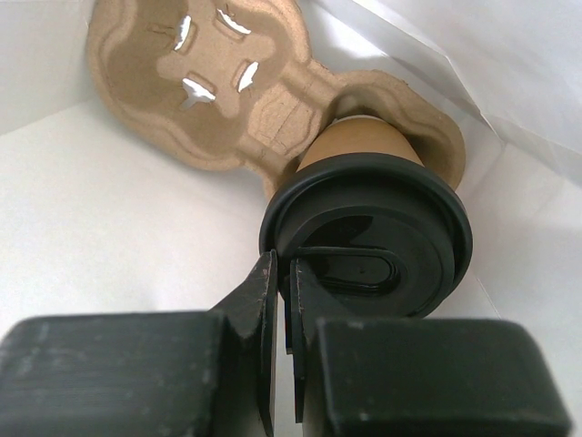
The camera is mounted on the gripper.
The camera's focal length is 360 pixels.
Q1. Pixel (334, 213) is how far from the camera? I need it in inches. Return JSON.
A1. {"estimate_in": 4.7}

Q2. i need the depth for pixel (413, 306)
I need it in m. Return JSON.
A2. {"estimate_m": 0.144}

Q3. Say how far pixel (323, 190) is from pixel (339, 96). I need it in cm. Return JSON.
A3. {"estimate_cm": 8.3}

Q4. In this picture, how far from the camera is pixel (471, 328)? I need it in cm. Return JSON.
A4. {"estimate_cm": 3.4}

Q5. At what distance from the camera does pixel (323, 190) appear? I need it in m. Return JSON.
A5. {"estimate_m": 0.125}

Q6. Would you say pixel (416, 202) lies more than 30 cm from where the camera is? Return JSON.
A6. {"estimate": false}

